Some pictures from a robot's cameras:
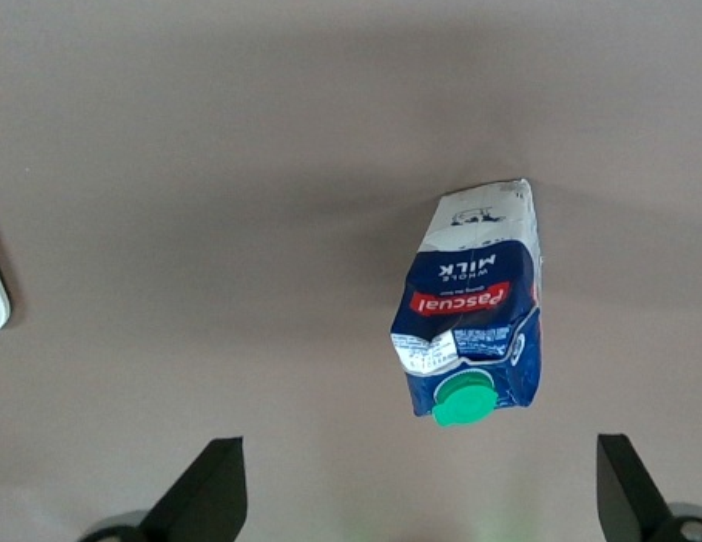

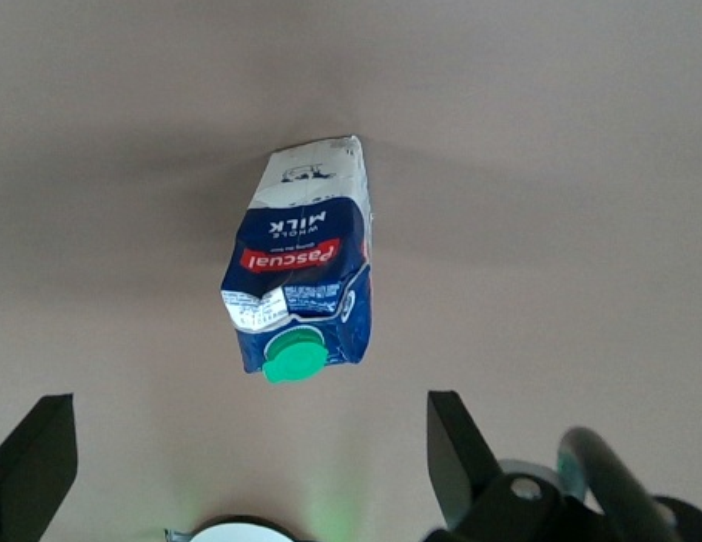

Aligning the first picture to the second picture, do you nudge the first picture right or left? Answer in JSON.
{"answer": "left"}
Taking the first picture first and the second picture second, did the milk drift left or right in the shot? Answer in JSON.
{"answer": "left"}
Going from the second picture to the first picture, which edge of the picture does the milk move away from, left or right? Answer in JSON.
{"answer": "left"}
